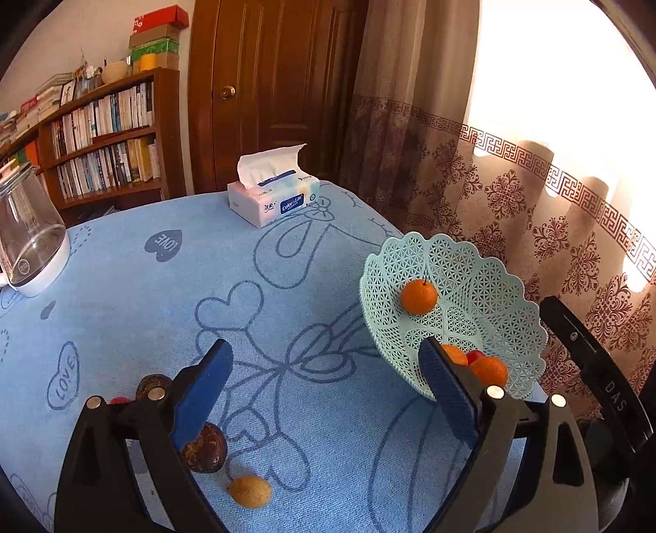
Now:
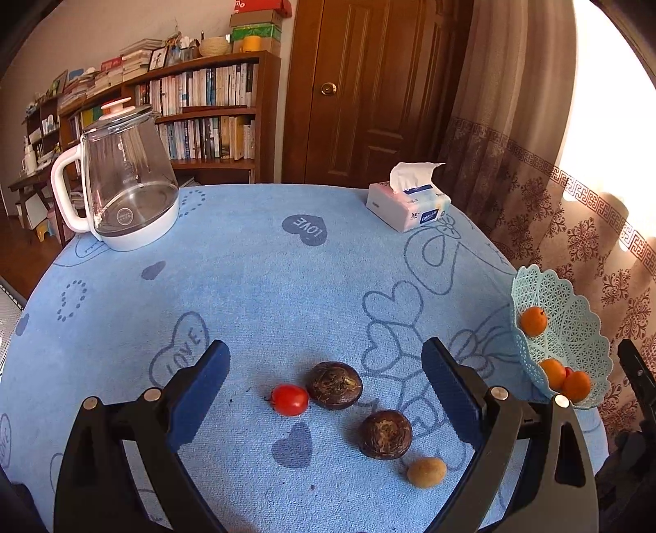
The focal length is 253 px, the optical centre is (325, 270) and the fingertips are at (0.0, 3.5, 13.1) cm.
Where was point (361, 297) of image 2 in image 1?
[195, 306]
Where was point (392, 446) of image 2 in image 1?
[198, 459]
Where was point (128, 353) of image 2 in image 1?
[35, 384]
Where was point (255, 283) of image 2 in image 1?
[109, 308]
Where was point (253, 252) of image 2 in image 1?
[113, 279]
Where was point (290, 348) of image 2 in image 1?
[129, 364]
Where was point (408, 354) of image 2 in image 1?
[236, 360]
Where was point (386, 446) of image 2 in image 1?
[192, 459]
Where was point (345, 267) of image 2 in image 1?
[186, 278]
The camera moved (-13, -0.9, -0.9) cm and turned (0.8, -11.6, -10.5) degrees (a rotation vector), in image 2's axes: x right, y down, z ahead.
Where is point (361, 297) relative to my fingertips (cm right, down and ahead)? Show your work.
In image 1: (195, 306)
Lens distortion: too large to triangulate
Depth ≈ 27.0 cm
Right of the camera = (x - centre x) · depth / focal length = (361 - 325) · 27.0 / 253 = 3.8 cm
Down from the camera = (y - centre y) · depth / focal length = (297 - 270) · 27.0 / 253 = 2.9 cm
Offset = (right, down, depth) - fingertips = (3.8, 2.9, 27.0) - (0.0, 3.5, 13.1) = (3.8, -0.6, 13.9) cm
Would the fingertips close on that exact spot? no
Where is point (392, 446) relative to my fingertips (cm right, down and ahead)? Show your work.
In image 1: (198, 459)
Lens distortion: too large to triangulate
Depth ≈ 13.9 cm
Right of the camera ≈ 4.7 cm
Down from the camera ≈ 12.1 cm
Offset = (right, down, depth) - fingertips = (4.7, 12.1, 13.9) - (0.0, 3.5, 13.1) = (4.7, 8.6, 0.8) cm
Would the fingertips close on that exact spot? no
